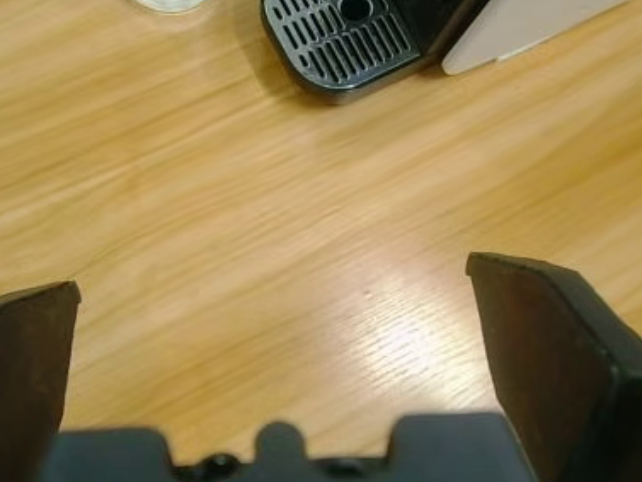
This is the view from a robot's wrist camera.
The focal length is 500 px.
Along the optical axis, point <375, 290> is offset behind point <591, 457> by 22.8 centimetres.
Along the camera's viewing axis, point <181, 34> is 31.8 centimetres out.
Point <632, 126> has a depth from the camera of 38.2 centimetres.
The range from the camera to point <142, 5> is 31.6 centimetres.
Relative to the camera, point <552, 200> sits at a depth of 35.4 centimetres.
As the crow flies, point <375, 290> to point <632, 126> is 21.8 centimetres.
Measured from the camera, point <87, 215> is 27.7 centimetres away.
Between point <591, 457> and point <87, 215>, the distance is 26.7 centimetres.
